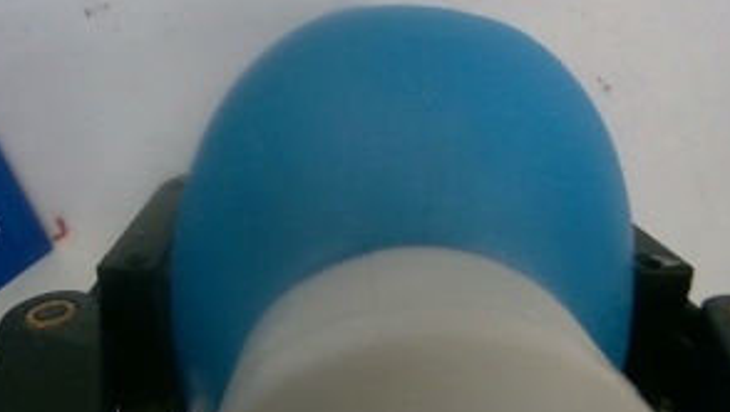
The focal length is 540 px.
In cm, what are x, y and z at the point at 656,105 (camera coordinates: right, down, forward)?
(11.4, -4.0, 22.0)

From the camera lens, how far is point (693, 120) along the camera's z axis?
8.77 inches

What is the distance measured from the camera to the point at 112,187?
0.721ft

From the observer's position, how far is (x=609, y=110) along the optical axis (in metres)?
0.219

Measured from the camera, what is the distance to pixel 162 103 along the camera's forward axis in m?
0.209

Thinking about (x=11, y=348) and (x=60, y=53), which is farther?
(x=60, y=53)

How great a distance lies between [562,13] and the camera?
207mm

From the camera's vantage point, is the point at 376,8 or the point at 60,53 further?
the point at 60,53

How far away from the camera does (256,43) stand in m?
0.204

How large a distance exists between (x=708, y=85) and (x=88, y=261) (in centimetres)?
26.5

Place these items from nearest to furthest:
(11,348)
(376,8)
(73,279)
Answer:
(11,348) < (376,8) < (73,279)

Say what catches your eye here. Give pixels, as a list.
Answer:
- bottle (408,172)

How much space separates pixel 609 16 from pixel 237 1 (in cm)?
14.1

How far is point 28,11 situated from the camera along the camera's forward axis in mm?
195

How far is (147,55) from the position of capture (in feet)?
0.666

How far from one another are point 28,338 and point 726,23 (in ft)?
0.805

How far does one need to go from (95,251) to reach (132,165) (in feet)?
0.147

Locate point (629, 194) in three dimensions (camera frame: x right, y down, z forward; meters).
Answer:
(0.108, -0.005, 0.232)
